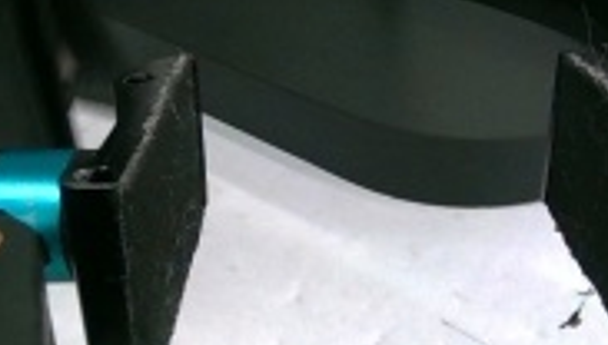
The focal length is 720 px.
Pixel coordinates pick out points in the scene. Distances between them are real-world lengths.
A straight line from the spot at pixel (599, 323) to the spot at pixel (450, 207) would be 5.9 cm long.
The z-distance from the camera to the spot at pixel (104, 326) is 8.3 cm.
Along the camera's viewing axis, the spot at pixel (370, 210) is 24.1 cm out.
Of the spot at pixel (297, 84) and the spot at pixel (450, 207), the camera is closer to the spot at pixel (450, 207).
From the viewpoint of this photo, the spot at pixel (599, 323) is 20.2 cm away.
